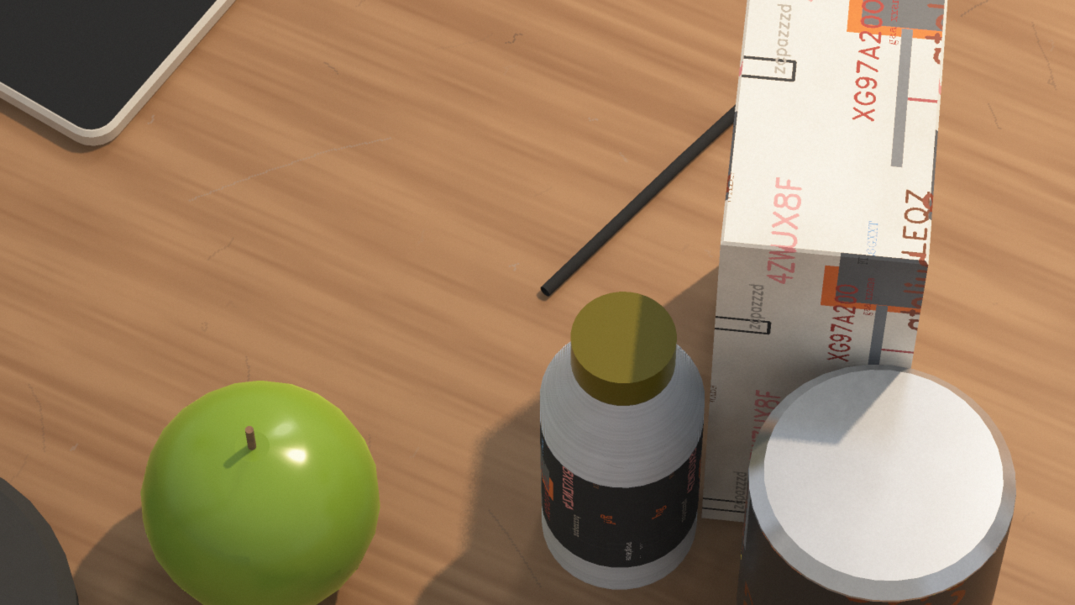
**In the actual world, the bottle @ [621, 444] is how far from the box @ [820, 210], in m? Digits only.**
0.098

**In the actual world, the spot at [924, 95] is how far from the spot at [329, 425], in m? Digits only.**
0.204

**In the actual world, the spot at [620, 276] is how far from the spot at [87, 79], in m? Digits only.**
0.190

